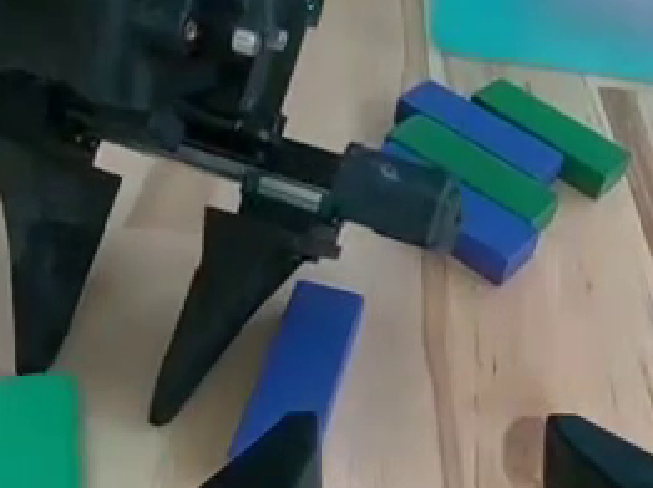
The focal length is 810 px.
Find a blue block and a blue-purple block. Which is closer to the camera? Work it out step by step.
Blue block: pixel (307, 354), depth ~ 26.1 cm
Blue-purple block: pixel (497, 240), depth ~ 31.1 cm
Comparison: 26.1 < 31.1
Closer: blue block
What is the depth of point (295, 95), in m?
0.381
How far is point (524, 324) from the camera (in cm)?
30.3
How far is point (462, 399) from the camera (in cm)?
27.7
